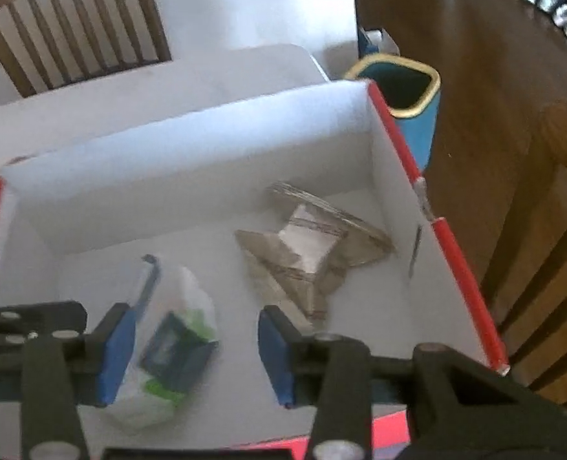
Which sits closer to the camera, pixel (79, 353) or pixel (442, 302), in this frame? Pixel (79, 353).
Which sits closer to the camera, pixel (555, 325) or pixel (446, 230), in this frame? Pixel (446, 230).
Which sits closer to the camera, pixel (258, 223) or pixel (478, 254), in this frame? Pixel (258, 223).
